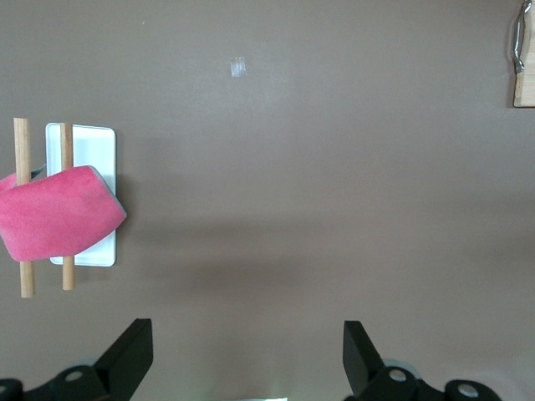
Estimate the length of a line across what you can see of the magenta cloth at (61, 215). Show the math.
Actual span ≈ 11.5 cm
Endpoints: (56, 173), (66, 255)
Span in the image = sqrt((66 - 56)^2 + (255 - 173)^2) = 83 px
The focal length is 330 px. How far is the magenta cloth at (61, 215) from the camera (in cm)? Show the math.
Distance from the camera = focal length * actual span / span in the image = 330 * 11.5 / 83 = 45.7 cm
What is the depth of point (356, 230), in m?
0.61
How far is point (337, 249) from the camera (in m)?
0.61
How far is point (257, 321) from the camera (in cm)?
62.3
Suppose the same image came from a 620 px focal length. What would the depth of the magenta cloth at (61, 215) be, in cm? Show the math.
Distance from the camera = focal length * actual span / span in the image = 620 * 11.5 / 83 = 85.9 cm
